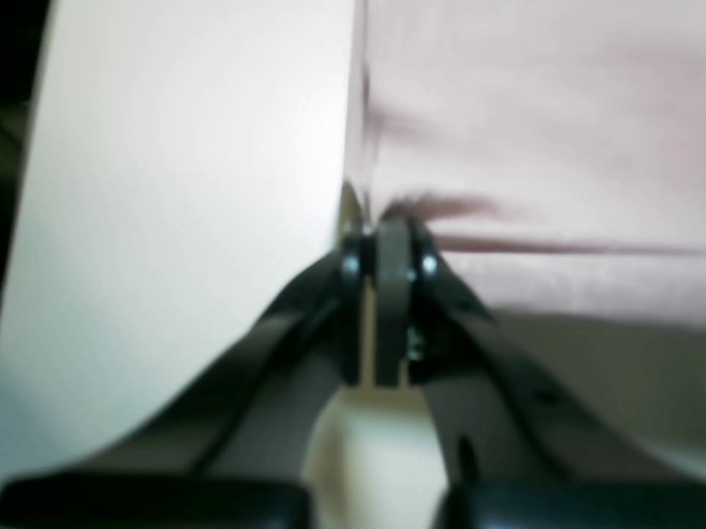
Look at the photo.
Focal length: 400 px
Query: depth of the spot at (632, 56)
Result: The distance from the camera to the spot at (632, 56) is 227 millimeters.
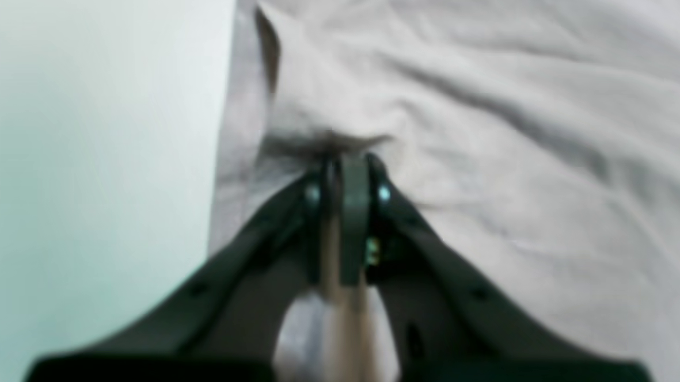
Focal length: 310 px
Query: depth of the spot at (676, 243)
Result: The distance from the camera to the spot at (676, 243) is 144 millimeters.
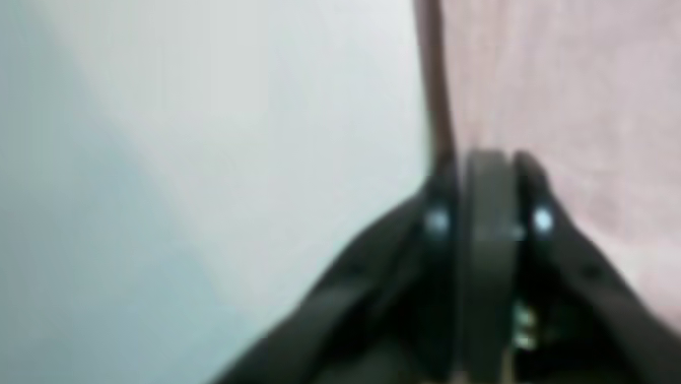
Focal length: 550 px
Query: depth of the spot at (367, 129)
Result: The distance from the camera to the spot at (367, 129) is 118 millimeters.
